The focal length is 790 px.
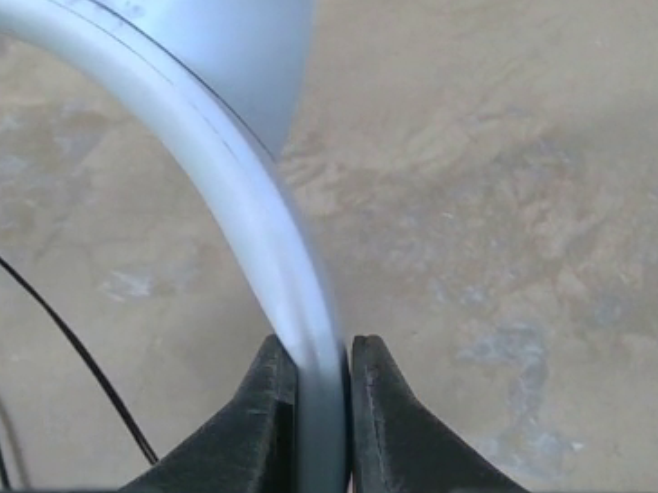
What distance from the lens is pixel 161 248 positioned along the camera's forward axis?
0.338 meters

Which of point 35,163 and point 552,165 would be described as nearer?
point 552,165

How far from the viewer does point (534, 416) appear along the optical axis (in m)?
0.286

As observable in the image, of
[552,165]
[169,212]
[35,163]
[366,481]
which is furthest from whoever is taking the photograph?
[35,163]

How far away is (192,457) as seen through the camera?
0.087 meters

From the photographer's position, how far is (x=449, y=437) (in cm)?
9.4

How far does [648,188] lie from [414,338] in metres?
0.106

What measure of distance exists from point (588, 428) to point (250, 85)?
19.9 centimetres

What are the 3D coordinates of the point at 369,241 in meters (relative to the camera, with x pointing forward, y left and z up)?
(0.318, -0.017, 0.002)

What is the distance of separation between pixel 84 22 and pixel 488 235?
8.18 inches

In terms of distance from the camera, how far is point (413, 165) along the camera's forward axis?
324 mm

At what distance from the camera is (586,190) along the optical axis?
1.001 ft

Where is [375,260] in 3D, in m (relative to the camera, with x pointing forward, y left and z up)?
(0.316, -0.019, -0.006)

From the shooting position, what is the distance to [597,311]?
0.291m

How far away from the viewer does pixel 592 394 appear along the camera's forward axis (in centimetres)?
28.3

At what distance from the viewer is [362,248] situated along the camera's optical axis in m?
0.318

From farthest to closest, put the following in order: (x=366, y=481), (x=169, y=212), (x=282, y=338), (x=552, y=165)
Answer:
(x=169, y=212)
(x=552, y=165)
(x=282, y=338)
(x=366, y=481)

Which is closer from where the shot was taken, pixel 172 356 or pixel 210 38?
pixel 210 38

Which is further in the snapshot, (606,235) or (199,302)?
(199,302)

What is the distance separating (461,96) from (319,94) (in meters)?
0.061

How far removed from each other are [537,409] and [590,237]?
6.9 cm

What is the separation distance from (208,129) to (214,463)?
0.062m

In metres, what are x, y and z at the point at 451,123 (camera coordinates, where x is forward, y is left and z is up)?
(0.325, -0.050, 0.050)
